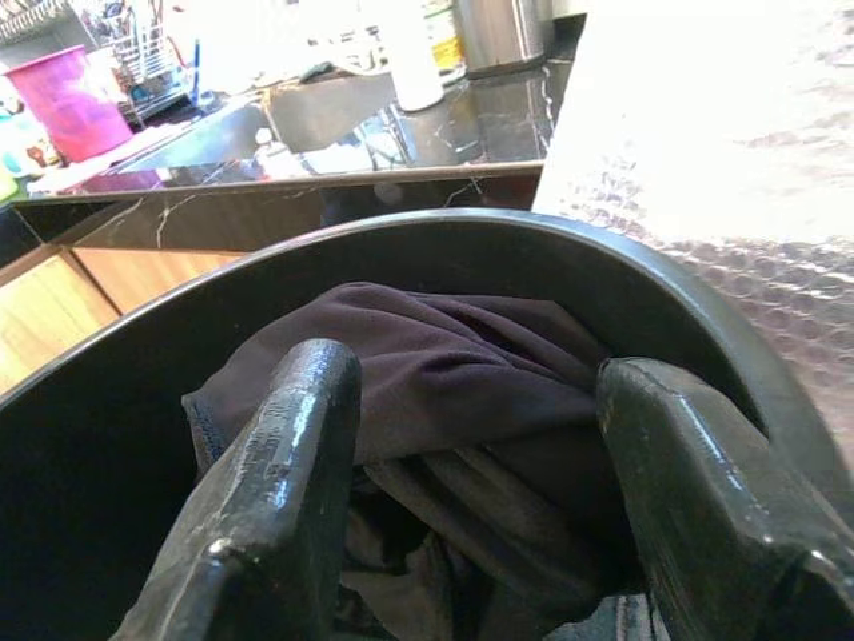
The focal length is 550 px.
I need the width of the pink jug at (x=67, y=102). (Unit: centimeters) 13.7
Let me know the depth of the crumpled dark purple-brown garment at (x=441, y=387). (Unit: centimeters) 15.4
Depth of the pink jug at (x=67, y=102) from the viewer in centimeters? 111.0
